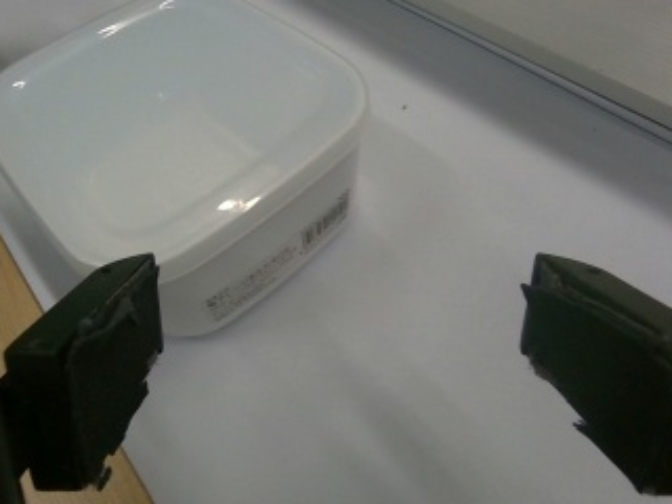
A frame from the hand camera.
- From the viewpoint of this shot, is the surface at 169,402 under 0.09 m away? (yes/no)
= no
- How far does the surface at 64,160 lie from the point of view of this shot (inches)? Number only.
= 5.6
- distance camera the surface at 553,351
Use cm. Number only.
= 9.0
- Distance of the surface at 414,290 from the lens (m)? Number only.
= 0.189
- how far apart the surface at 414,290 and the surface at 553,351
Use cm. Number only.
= 10.0
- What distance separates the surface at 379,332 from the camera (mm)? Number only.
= 180
